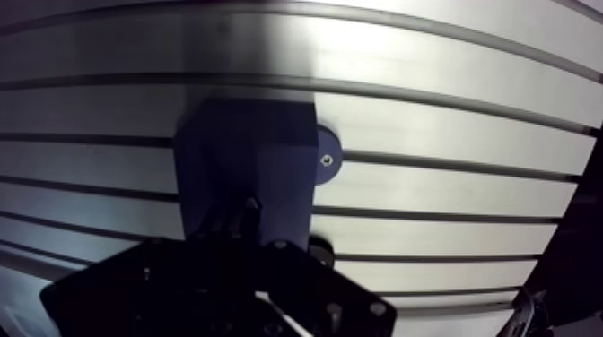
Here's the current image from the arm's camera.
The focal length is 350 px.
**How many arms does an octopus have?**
Eight

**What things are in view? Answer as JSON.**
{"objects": ["slotted metal surface", "dark-blue block with a rounded tab", "black gripper", "screws"]}

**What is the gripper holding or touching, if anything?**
It seems to be at the dark-blue block, but it's too dark to tell whether it is gripping it.

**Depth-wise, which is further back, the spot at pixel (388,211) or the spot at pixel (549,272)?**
the spot at pixel (549,272)

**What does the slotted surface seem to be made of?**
Bare metal, perhaps aluminium

